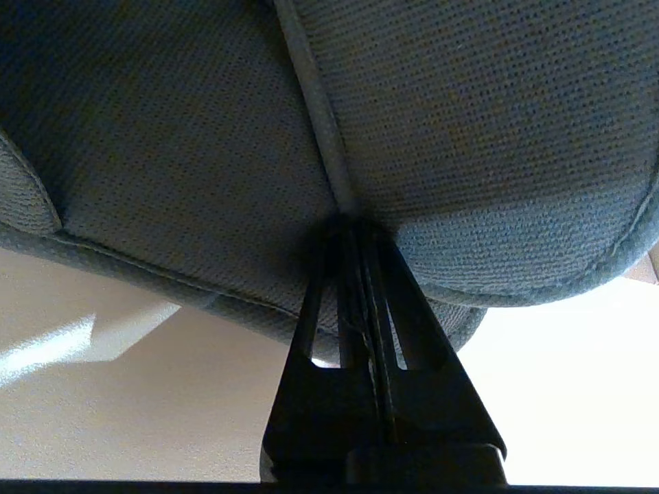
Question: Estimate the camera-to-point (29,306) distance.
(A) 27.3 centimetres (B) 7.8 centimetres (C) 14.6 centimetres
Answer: C

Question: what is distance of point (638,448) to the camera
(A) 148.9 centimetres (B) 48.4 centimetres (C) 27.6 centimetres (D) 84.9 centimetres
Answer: C

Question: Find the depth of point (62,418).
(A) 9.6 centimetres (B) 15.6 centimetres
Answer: B

